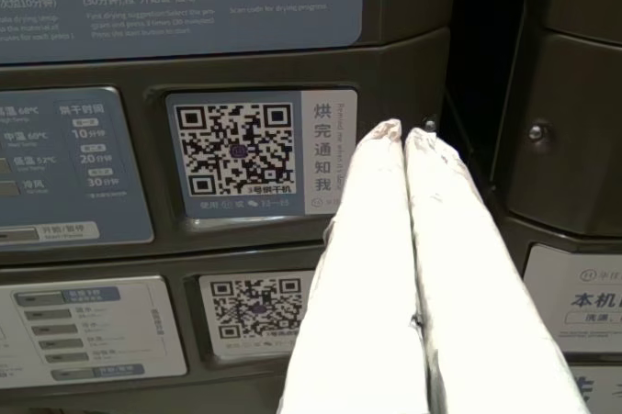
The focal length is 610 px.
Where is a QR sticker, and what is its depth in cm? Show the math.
Location: (234, 137)
Edges: (181, 150), (294, 147)
Span in the image = √((294 - 181)² + (150 - 147)²) = 113 px
True span ≈ 6.1 cm
Distance = focal length × true span / span in the image = 610 × 6.1 / 113 = 32.9 cm
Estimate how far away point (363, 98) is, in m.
0.32
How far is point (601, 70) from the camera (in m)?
0.32
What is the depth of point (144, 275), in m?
0.38
